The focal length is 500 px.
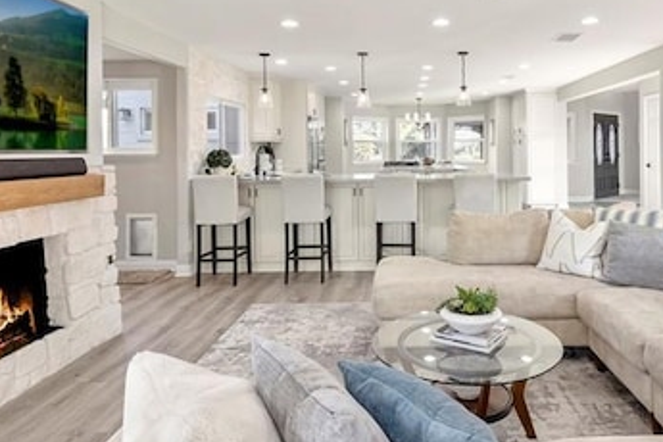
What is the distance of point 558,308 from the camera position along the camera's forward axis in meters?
2.97

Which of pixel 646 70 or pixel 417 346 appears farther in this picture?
pixel 646 70

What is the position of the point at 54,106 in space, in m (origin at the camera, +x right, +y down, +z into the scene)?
(-1.79, -0.79, 3.64)

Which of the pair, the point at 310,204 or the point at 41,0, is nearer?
the point at 41,0

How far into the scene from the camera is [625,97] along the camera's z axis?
10261 millimetres

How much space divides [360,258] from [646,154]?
5.42 m

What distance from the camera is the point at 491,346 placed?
7.30ft

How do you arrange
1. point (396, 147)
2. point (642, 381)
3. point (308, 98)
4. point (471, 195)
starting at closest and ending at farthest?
point (642, 381) < point (471, 195) < point (308, 98) < point (396, 147)

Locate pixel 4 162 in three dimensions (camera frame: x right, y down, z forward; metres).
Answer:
(-1.69, -0.34, 2.98)

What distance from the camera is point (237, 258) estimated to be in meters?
5.70

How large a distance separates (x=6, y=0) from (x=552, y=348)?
357 centimetres

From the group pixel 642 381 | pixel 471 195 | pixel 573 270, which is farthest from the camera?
pixel 471 195

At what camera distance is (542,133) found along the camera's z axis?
9.64 m

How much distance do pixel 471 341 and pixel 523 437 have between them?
0.49 m

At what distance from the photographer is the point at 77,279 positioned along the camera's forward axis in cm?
374

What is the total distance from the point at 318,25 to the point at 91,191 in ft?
7.91

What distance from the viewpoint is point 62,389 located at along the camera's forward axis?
3.30 m

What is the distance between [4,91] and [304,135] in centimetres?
547

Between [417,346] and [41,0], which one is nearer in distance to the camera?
[417,346]

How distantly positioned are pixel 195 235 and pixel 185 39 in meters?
2.08

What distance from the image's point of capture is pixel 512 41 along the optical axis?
5.22 meters

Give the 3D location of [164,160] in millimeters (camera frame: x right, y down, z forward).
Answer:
(-1778, -706, 5902)

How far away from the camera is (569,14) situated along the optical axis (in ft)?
13.4
